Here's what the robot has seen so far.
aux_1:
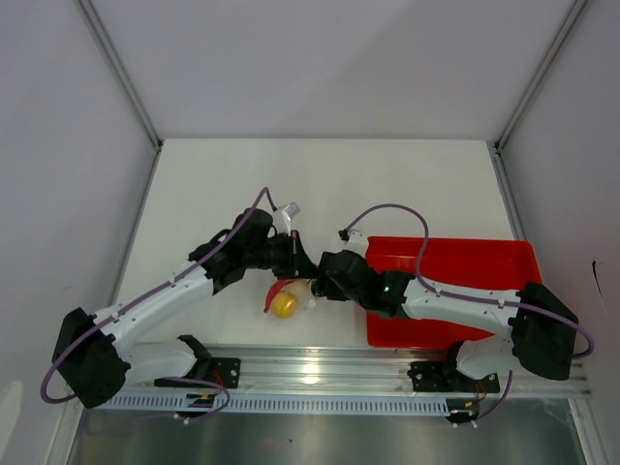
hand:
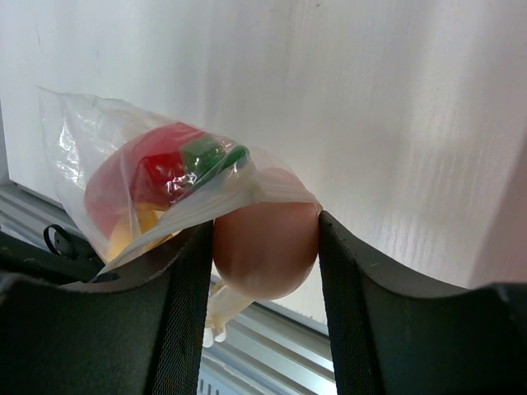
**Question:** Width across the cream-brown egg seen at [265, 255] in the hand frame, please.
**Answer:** 4.4 cm

